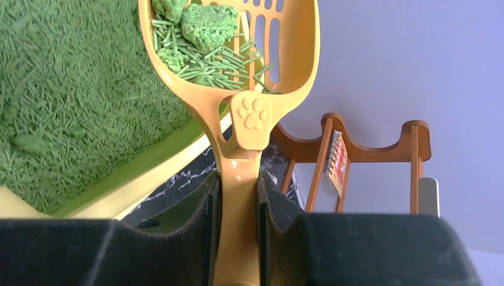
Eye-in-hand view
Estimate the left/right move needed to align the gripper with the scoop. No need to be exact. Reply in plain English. 1 cm to the right, more or less.
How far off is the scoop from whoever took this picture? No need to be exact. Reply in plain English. Roughly 11 cm from the viewpoint.
